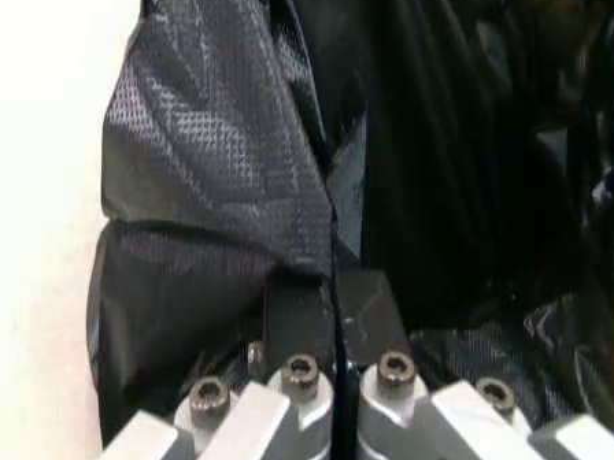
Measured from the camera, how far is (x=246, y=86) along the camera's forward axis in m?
0.114

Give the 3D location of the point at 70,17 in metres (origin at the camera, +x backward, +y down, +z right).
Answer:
(-0.187, -0.069, -0.102)

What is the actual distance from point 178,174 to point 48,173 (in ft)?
0.409

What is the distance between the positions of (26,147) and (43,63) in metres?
0.030

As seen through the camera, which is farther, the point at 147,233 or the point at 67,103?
the point at 67,103

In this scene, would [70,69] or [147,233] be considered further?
[70,69]

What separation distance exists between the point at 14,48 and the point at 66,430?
152 mm

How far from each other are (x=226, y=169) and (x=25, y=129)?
13.4cm

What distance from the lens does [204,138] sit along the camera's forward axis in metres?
0.113

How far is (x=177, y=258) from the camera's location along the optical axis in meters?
0.120

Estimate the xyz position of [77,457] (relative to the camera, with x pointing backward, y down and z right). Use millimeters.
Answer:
(-242, 99, -132)

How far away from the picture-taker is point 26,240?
20.5cm

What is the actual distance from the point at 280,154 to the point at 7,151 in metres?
0.152

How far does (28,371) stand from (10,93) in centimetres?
10.8

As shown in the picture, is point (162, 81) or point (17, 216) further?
point (17, 216)

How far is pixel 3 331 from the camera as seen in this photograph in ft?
0.698

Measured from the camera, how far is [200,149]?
4.45 inches

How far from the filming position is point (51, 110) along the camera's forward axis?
194mm

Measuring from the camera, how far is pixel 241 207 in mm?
113

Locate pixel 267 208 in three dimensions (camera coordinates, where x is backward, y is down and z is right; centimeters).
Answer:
(-11.3, -0.4, -1.0)

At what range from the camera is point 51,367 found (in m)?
0.224
